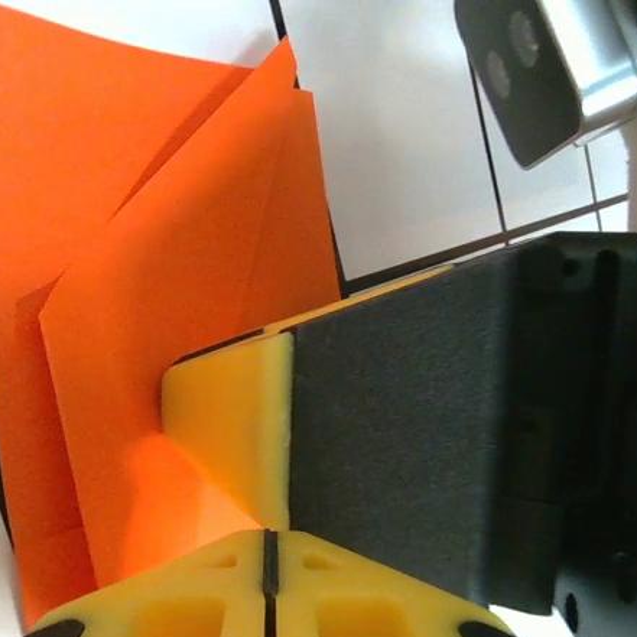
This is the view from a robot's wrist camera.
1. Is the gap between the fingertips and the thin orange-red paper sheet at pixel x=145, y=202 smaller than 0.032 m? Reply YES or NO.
NO.
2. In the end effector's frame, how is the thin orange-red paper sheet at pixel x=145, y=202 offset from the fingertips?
0.027 m to the left; 0.046 m up; 0.055 m forward.
